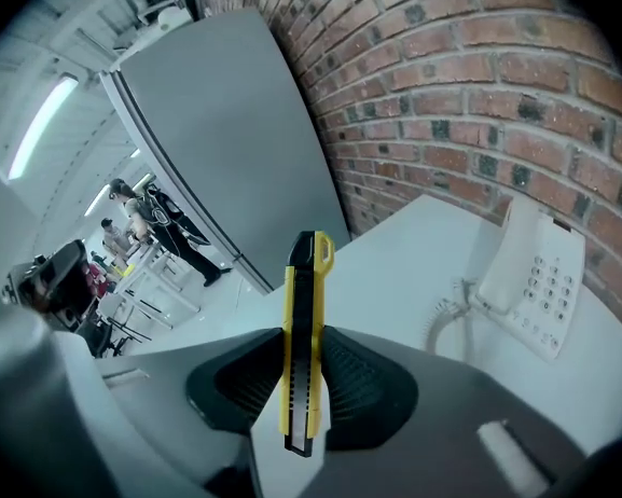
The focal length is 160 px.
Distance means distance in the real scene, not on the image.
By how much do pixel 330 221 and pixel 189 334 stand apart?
5.837ft

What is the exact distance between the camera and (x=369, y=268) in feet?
0.973

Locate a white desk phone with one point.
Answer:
(535, 284)

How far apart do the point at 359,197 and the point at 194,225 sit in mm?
1630

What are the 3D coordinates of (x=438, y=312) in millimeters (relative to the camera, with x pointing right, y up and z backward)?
(184, -90, -192)

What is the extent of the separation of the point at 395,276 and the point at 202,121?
0.654 m

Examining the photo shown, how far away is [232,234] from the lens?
58.6 centimetres

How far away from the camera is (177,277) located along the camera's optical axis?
2.342 meters

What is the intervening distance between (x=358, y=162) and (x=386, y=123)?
20.7 centimetres

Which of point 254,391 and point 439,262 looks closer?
point 254,391

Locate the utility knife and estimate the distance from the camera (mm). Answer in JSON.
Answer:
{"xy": [302, 343], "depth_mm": 102}

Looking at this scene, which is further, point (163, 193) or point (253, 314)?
point (163, 193)

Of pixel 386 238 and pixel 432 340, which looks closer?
pixel 432 340

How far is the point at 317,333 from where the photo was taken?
103mm

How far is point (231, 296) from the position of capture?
4.973 feet

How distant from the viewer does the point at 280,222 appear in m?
0.655

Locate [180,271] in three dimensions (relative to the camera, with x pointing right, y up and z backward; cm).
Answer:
(-237.1, -40.1, -247.1)

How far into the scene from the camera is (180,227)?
1.361 metres

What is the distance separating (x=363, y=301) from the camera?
0.256 meters
